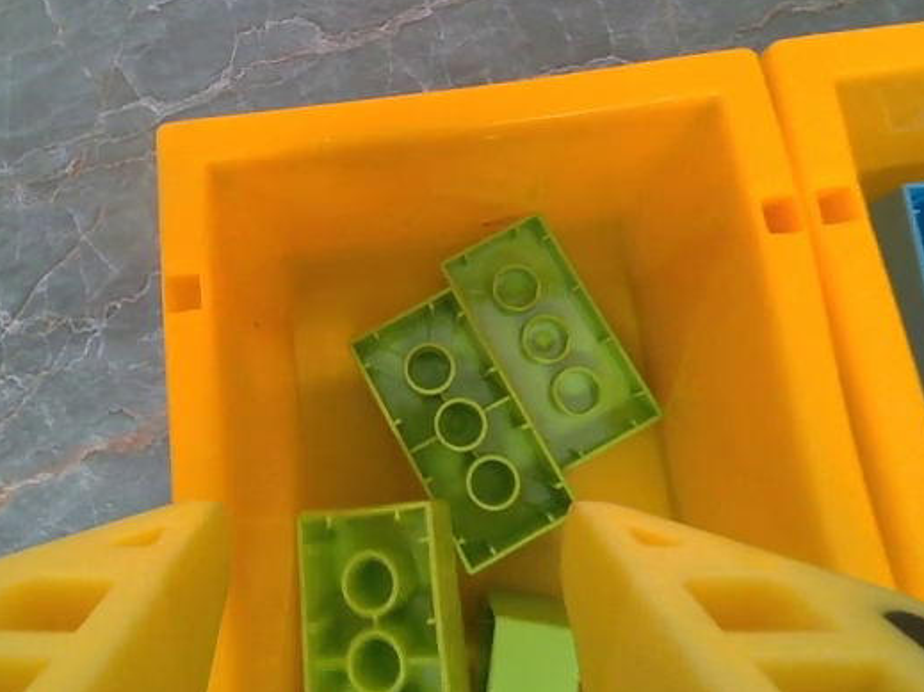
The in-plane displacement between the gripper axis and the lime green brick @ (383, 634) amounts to 0.2 centimeters left and 5.9 centimeters down.
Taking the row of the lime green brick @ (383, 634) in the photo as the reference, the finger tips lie above it.
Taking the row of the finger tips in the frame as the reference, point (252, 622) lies below it.
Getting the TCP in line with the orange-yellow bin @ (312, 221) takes 2.0 centimeters left and 0.9 centimeters up.
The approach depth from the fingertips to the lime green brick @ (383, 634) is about 2.9 centimeters.
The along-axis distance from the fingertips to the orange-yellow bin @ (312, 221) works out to 9.1 centimeters.
